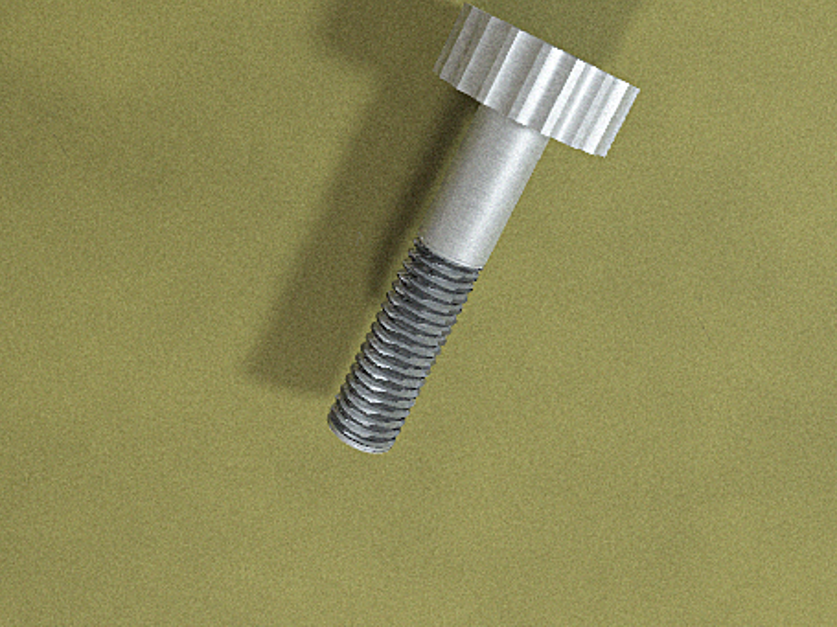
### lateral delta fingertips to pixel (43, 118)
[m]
0.091 meters to the left

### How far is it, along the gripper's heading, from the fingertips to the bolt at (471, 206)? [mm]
87 millimeters

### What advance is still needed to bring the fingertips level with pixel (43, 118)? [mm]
115 millimeters

